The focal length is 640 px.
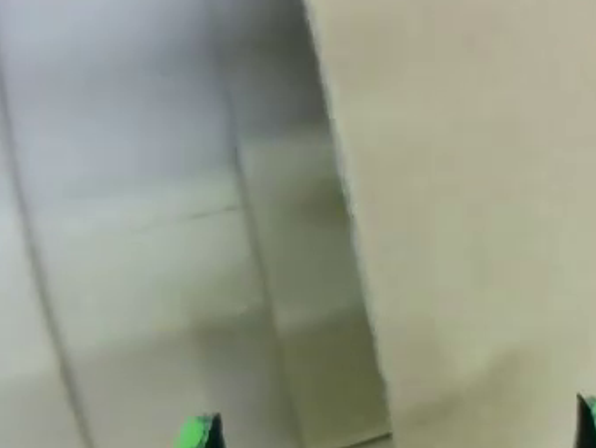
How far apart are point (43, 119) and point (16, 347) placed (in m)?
0.099

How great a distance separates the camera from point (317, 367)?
285mm

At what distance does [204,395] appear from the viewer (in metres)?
0.282

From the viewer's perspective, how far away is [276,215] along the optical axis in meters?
0.276

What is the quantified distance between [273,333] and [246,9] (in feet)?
0.462

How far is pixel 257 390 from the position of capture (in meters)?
0.286

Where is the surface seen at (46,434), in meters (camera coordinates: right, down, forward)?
(-0.118, 0.093, 0.271)

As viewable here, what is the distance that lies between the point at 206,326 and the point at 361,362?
0.072 meters

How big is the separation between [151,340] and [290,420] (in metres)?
0.074

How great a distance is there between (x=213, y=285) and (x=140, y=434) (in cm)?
7.7

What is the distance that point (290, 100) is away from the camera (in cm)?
27.1

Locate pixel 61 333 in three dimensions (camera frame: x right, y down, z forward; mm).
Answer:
(-105, 46, 269)

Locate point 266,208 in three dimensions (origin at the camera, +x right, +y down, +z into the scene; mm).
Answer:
(-14, -7, 275)

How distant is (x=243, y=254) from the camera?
0.916ft

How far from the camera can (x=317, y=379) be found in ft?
0.937

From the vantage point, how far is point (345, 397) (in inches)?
11.33

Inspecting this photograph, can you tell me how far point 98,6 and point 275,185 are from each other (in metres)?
0.109

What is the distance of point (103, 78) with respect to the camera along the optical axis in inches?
10.28
